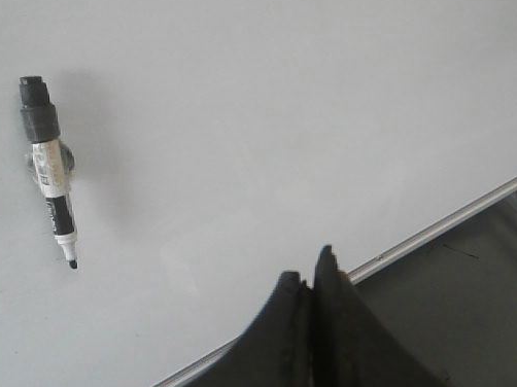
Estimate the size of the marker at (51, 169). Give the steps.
Real span ≈ 13.6 cm
Edges: (30, 76), (75, 268)
Span in pixels = √((75 - 30)² + (268 - 76)²) = 197 px
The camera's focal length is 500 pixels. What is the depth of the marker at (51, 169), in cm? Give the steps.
Distance = focal length × real span / span in pixels = 500 × 13.6 / 197 = 34.5 cm
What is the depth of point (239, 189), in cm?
43.5
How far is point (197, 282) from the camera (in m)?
0.448
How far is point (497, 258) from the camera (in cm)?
133.9
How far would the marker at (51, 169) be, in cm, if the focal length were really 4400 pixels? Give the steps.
Distance = focal length × real span / span in pixels = 4400 × 13.6 / 197 = 303.8 cm
